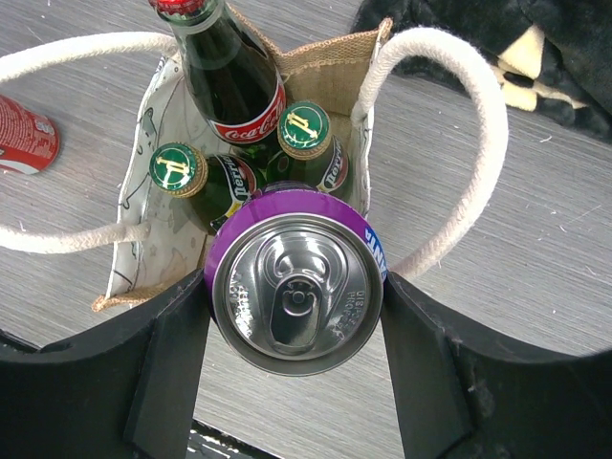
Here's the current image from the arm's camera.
Is it the case that the surface at 488,95 lies farther from the camera than the tan canvas bag at 320,62? Write 1 for yes and 0 for no.
=> 0
What's the distance from my viewpoint to the dark bottle at 233,91 in mm?
=> 202
What distance separates the dark bottle at 233,91 from the tan canvas bag at 320,62 in mm?
=> 72
At what distance from the camera does the surface at 600,342 appear in mm?
=> 360
Which is the closer of the two, the purple can at 293,277 or the surface at 65,28?
=> purple can at 293,277
what is distance of the surface at 358,120 to the camera
Measure in mm.
=> 233
The surface at 30,23 or the surface at 454,24: which one is nearer the camera?
=> surface at 454,24
